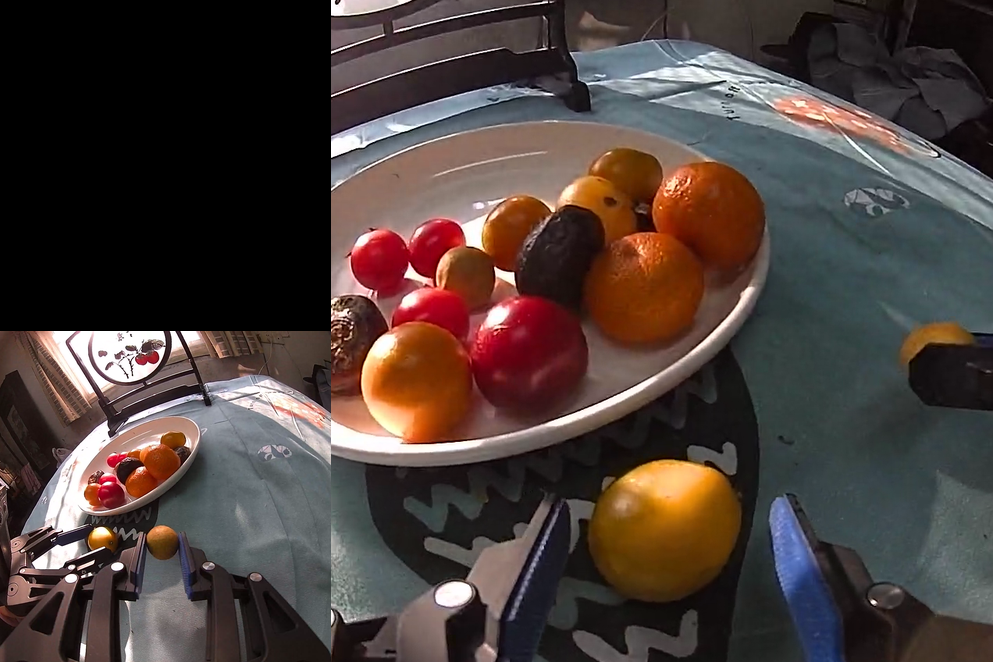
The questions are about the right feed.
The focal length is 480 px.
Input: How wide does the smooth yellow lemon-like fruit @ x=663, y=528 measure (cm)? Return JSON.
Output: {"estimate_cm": 4.2}
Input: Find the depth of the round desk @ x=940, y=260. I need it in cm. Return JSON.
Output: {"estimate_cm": 24.8}
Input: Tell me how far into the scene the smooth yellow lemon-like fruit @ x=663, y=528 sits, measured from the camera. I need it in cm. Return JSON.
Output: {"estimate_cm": 11.3}
